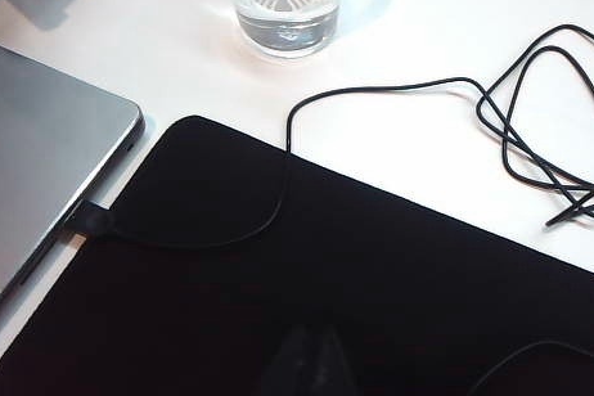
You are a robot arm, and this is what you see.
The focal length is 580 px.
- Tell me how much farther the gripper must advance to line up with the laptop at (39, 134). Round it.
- The laptop at (39, 134): 20cm.
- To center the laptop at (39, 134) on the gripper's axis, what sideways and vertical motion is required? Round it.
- You'd move 17cm left and 8cm down.
